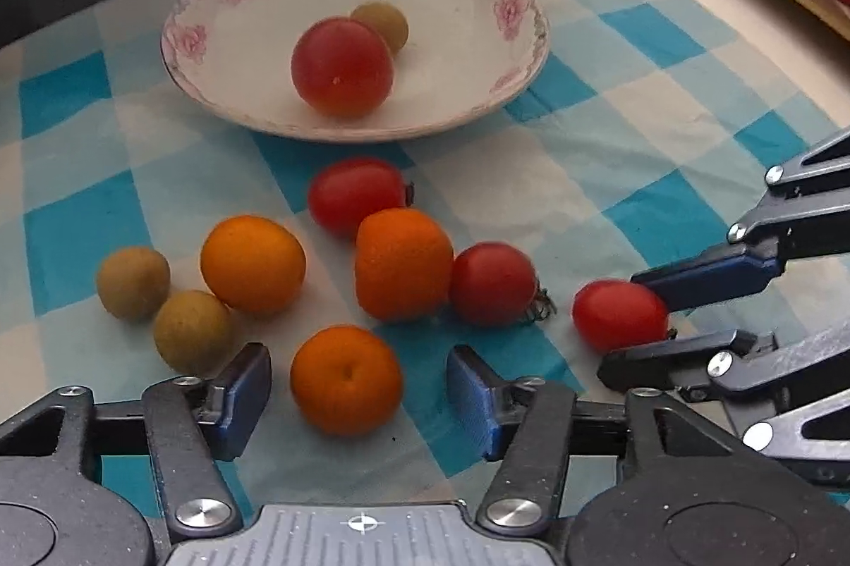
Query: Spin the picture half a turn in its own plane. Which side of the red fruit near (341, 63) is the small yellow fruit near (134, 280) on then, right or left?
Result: Right.
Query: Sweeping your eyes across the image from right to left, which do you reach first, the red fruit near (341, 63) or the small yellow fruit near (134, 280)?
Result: The red fruit.
